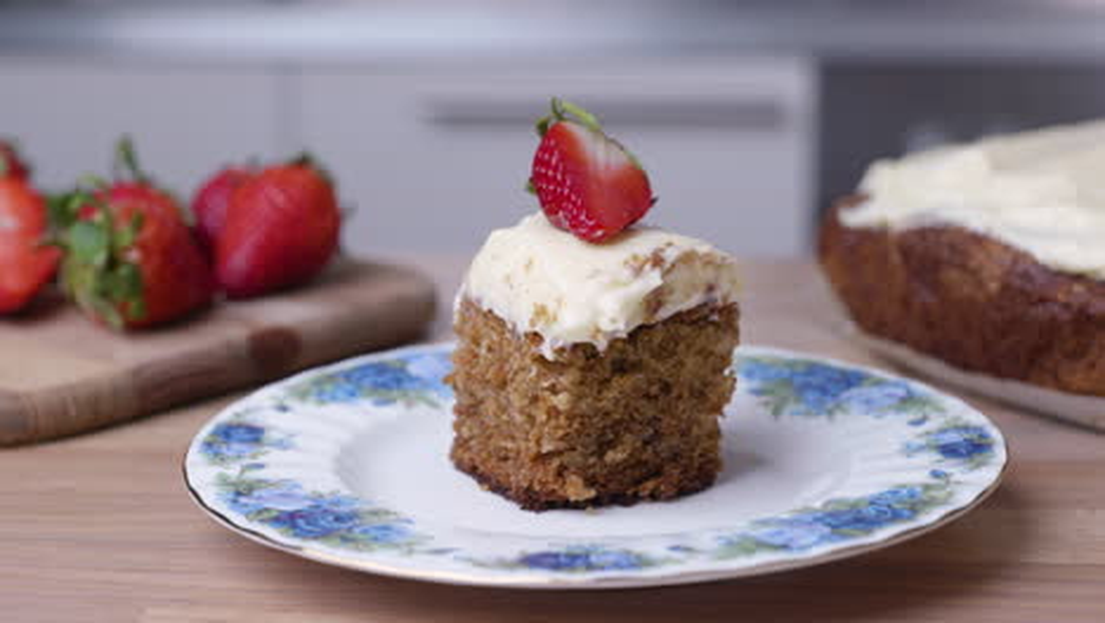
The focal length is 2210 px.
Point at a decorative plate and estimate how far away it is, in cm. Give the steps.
Location: (454, 529)
Endpoints: (192, 480), (999, 473)
Apparent span = sqrt((999 - 192)^2 + (480 - 473)^2) = 807 px
Actual span ≈ 19.4 cm
Distance from the camera = focal length * actual span / apparent span = 2210 * 19.4 / 807 = 53.1 cm
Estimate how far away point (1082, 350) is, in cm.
58.8
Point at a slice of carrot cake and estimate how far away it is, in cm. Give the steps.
Location: (591, 348)
Endpoints: (591, 503), (596, 126)
Apparent span = sqrt((596 - 591)^2 + (503 - 126)^2) = 377 px
Actual span ≈ 9.2 cm
Distance from the camera = focal length * actual span / apparent span = 2210 * 9.2 / 377 = 53.9 cm
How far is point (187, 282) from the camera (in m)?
0.67
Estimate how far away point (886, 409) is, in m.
0.57
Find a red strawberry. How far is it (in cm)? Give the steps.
Location: (133, 253)
Endpoints: (97, 185), (168, 319)
Apparent span = sqrt((168 - 97)^2 + (319 - 185)^2) = 152 px
Actual span ≈ 4.5 cm
Distance from the camera = focal length * actual span / apparent span = 2210 * 4.5 / 152 = 65.4 cm
